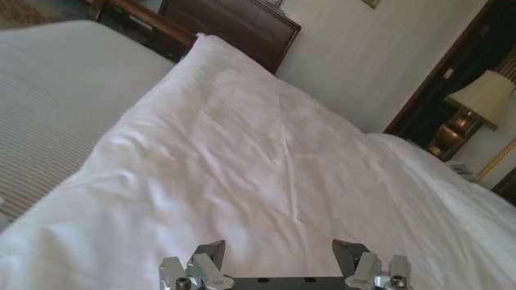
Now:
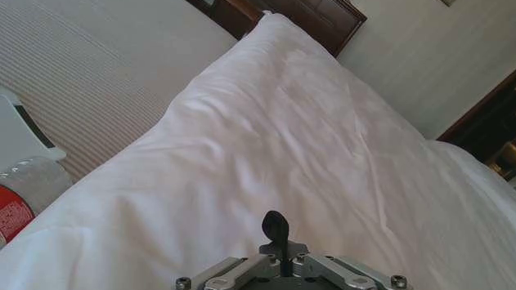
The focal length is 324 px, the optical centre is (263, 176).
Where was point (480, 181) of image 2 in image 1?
[413, 165]
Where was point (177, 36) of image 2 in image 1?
[111, 70]
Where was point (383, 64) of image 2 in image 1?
[324, 67]
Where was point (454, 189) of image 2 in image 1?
[382, 177]
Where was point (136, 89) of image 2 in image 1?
[71, 129]
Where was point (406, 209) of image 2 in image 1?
[323, 202]
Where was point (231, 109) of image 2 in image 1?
[150, 140]
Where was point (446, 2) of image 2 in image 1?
[371, 5]
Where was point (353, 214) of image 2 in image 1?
[265, 213]
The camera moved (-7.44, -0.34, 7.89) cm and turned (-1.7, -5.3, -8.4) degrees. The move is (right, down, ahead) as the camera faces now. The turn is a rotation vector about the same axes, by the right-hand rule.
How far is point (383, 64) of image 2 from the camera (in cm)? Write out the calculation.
Same point in image 1: (324, 67)
Lens distortion: small
Without the rotation = (324, 67) rotated by (1.7, 5.3, 8.4) degrees = (373, 66)
Shift in x = 373 - 383 = -10 px
Pixels from centre = 373 - 263 = 110 px
Depth = (focal length · move right - pixels from centre · move ahead) / shift = (324 · (-7.44) - 110 · 7.89) / (-10) = (-2410.56 - 867.9) / (-10) = -3278.46 / (-10) = 327.8 cm
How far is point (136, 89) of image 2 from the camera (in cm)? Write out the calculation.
Same point in image 1: (71, 129)
Lens distortion: small
Without the rotation = (71, 129) rotated by (1.7, 5.3, 8.4) degrees = (117, 97)
Shift in x = 117 - 136 = -19 px
Pixels from centre = 117 - 263 = -146 px
Depth = (focal length · move right - pixels from centre · move ahead) / shift = (324 · (-7.44) - (-146) · 7.89) / (-19) = (-2410.56 - (-1151.94)) / (-19) = -1258.62 / (-19) = 66.2 cm
